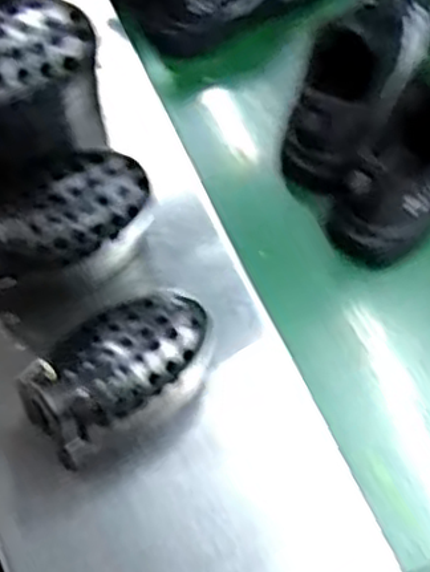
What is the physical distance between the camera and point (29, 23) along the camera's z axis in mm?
547

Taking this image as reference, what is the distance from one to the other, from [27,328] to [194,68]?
272 millimetres

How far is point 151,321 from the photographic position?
541 millimetres

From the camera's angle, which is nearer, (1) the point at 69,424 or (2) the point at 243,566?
(1) the point at 69,424

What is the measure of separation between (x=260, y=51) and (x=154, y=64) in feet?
0.416

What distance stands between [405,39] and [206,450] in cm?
35.4

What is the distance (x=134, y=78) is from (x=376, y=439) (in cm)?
41.3

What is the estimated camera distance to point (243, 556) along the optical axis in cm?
57.6

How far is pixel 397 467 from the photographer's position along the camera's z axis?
1.999ft

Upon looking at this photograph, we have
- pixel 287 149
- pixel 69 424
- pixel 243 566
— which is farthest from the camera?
pixel 287 149

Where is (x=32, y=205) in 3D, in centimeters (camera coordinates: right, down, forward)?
(-11.4, -5.1, 54.4)

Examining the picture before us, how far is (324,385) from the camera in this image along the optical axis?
25.90 inches

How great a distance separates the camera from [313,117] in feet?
2.013

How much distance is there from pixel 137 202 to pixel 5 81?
111 mm

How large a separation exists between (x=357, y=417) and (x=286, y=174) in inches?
8.22

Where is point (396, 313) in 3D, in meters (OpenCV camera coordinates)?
(0.141, 0.022, 0.653)

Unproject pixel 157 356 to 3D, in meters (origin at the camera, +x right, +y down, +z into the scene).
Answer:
(-0.036, 0.044, 0.534)

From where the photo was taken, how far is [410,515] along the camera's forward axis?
58.8cm

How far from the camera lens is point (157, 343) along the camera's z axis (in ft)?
1.760

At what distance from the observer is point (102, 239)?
569mm

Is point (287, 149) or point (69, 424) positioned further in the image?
point (287, 149)

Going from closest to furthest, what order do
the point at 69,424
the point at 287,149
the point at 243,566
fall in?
the point at 69,424
the point at 243,566
the point at 287,149
